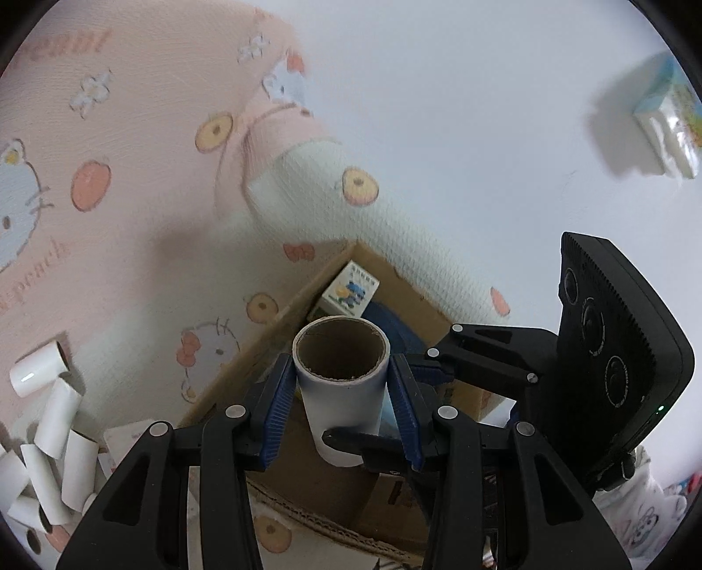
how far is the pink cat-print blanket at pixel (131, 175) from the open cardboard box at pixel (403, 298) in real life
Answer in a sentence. The segment joining the open cardboard box at pixel (403, 298) and the pink cat-print blanket at pixel (131, 175) has a length of 42.2cm.
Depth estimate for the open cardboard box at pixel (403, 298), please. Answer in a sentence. The estimated depth of the open cardboard box at pixel (403, 298) from the camera is 35.3cm.
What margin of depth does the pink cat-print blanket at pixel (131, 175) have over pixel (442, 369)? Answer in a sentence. Depth-wise, the pink cat-print blanket at pixel (131, 175) exceeds pixel (442, 369) by 12.9cm.
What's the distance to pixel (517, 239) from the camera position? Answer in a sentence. Seen from the camera, pixel (517, 239) lies at a depth of 36.9cm.
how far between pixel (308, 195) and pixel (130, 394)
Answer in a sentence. A straight line from pixel (308, 195) to pixel (130, 394) would be 36.8cm long.
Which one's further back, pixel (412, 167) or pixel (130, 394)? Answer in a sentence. Comparing pixel (130, 394) and pixel (412, 167), the more distant object is pixel (412, 167).
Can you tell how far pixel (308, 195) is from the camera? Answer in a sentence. From the viewpoint of this photo, pixel (308, 195) is 36.3cm away.
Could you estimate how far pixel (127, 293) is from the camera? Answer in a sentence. In camera coordinates, pixel (127, 293) has a depth of 30.8cm.
